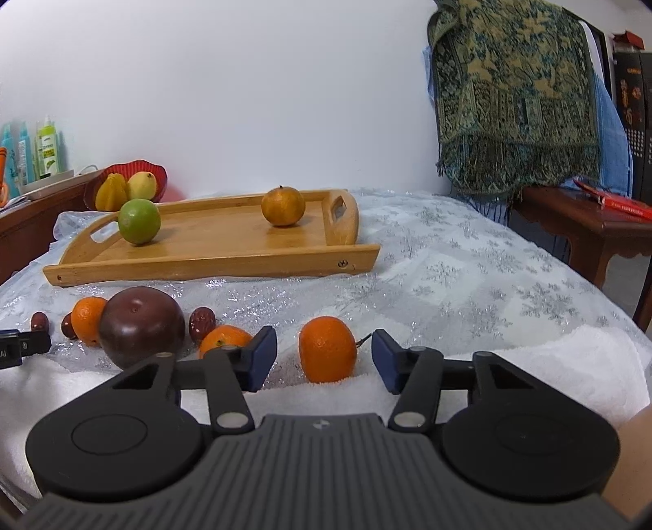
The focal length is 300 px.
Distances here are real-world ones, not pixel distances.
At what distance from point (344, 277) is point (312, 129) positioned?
1.922 feet

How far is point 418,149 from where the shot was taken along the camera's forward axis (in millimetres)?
760

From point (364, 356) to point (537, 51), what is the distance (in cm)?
94.1

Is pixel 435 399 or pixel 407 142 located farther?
pixel 407 142

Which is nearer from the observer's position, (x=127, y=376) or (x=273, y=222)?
(x=127, y=376)

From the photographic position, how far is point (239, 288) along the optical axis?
0.248 metres

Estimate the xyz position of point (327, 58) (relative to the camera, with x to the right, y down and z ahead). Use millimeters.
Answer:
(14, -515, 656)

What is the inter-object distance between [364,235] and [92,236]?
15.19 inches

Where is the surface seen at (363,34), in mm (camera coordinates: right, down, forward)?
(109, -589, 629)

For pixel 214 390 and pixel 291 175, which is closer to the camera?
pixel 214 390

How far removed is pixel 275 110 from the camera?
2.318ft

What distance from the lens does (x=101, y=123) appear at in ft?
2.177

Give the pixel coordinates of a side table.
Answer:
[591,220]

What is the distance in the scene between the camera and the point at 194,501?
0.033 metres

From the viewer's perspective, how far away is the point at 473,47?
548 millimetres

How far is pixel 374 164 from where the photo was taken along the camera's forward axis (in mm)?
774

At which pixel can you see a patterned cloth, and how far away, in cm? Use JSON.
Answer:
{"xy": [509, 102], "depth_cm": 60.2}

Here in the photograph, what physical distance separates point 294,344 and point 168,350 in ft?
0.277

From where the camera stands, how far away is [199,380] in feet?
0.273
